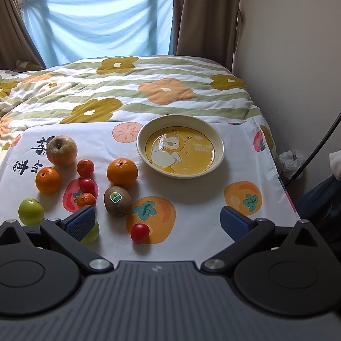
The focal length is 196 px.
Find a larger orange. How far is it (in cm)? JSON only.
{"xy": [122, 172], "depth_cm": 36.3}
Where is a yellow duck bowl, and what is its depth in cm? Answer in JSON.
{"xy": [219, 147], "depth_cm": 43.3}
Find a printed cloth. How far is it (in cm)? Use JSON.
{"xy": [206, 210], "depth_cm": 36.0}
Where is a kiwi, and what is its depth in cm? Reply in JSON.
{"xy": [117, 201], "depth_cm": 33.0}
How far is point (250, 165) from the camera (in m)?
0.431
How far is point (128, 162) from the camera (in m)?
0.375
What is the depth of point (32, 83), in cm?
103.5
